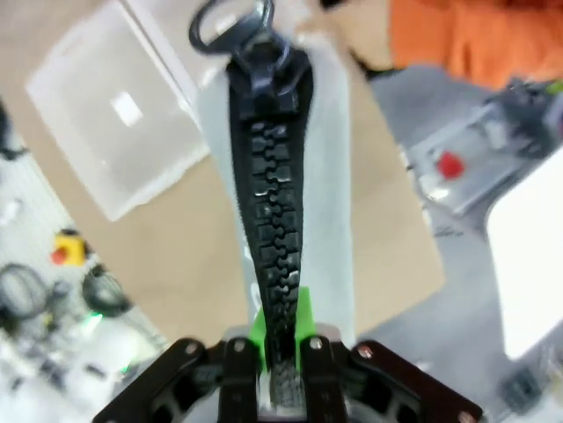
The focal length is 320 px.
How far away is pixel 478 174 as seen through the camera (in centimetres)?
147.7

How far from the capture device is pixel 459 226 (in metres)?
1.02

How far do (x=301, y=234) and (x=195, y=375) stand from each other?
0.06 m

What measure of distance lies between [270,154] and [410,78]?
1478mm

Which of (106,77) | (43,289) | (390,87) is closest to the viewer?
(106,77)

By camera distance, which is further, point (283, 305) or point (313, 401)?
point (283, 305)

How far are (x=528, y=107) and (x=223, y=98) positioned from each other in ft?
5.04

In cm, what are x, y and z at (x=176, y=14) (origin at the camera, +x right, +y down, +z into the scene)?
(-17.5, -32.6, 42.1)

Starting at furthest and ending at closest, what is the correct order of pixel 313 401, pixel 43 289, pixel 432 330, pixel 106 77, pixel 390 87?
pixel 432 330, pixel 390 87, pixel 43 289, pixel 106 77, pixel 313 401

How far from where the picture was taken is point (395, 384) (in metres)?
0.08

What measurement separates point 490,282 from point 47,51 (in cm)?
218.5

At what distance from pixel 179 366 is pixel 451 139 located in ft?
5.35

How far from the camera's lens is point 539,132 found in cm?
108.3

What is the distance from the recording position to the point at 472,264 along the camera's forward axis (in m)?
1.59

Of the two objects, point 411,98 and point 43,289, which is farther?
point 411,98

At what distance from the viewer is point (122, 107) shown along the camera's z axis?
468 mm

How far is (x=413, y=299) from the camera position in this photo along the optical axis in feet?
1.76

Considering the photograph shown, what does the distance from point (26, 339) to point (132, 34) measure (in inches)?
37.24

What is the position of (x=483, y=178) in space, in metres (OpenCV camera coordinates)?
(1.039, -0.205, 1.443)

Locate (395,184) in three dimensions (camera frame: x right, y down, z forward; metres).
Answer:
(0.174, -0.052, 0.481)

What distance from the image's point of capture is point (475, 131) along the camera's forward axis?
4.603 feet

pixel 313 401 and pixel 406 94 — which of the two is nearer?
pixel 313 401

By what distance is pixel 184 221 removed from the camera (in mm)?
545
